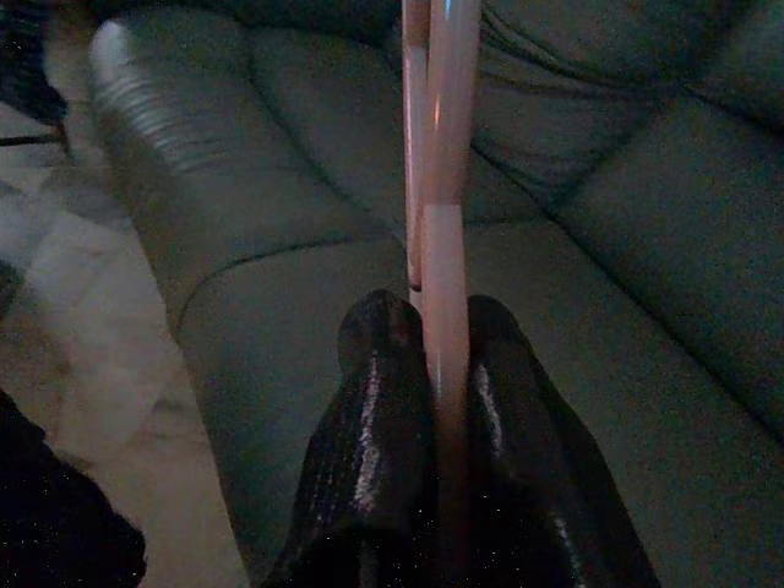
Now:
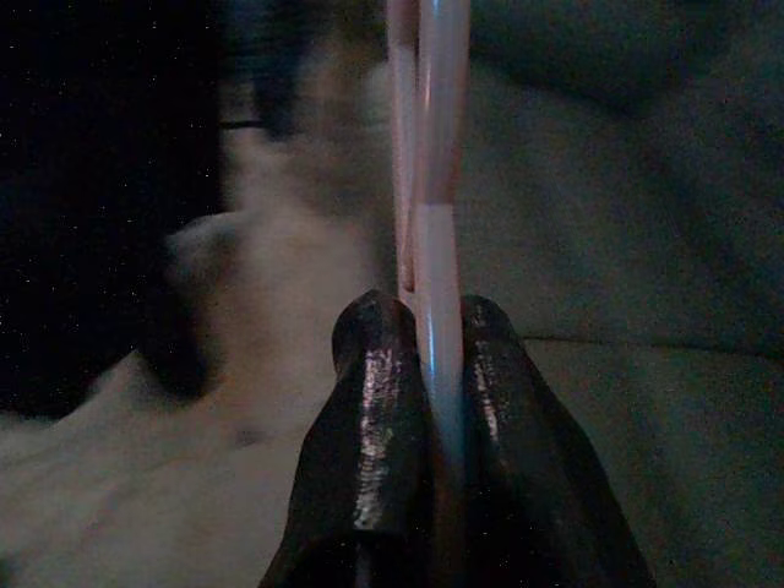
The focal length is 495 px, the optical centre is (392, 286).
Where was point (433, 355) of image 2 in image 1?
moved
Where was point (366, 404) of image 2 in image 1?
on the gripper
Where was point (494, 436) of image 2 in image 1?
on the gripper
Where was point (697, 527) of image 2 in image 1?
hidden
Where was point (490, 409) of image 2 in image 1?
on the gripper
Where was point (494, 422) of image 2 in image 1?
on the gripper
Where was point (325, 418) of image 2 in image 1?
on the gripper
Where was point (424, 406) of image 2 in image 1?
on the gripper
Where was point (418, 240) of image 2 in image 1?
moved
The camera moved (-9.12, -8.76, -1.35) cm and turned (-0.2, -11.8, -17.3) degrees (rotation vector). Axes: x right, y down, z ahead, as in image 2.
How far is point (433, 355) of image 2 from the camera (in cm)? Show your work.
Match in image 1: it moved, so can't triangulate
Depth ~ 7.0 cm
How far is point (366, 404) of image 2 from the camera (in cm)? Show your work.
Match in image 1: it moves with the camera, so can't triangulate
Depth ~ 6.2 cm
